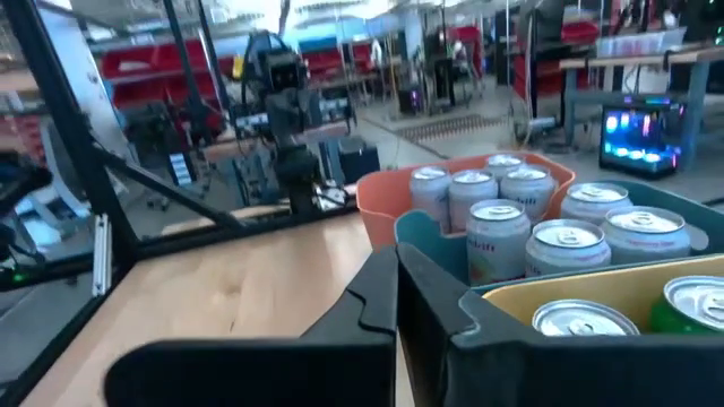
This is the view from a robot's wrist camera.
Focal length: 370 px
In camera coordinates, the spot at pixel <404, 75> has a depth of 202.1in.
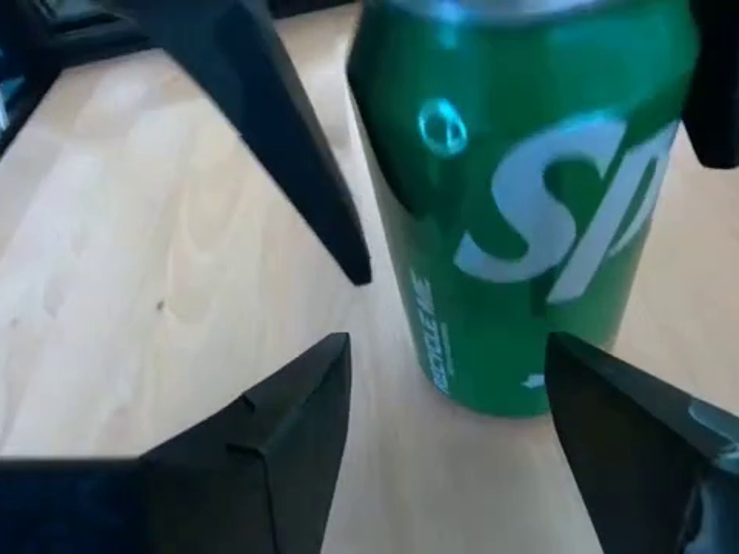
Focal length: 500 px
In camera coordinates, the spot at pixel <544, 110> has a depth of 2.9in.
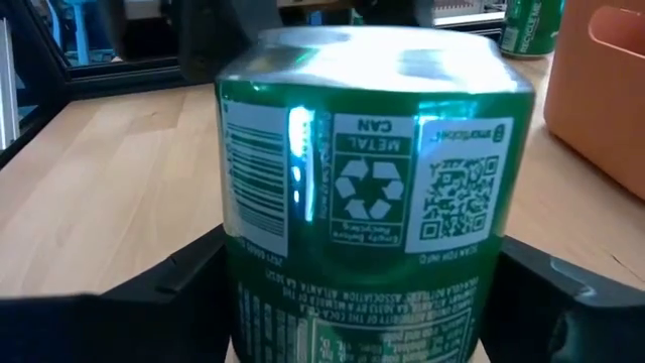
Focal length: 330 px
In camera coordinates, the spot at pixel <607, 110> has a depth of 7.9in.
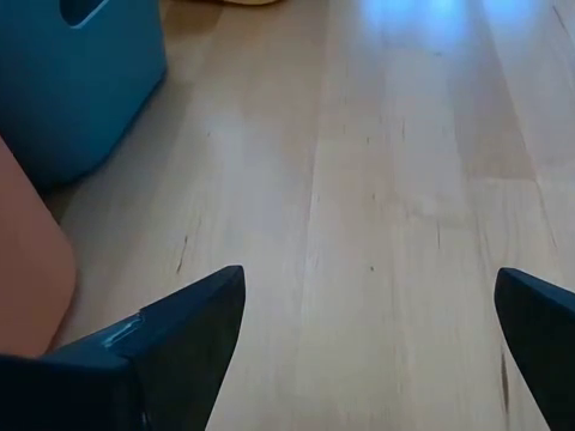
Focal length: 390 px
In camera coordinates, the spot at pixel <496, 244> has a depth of 8.1in.
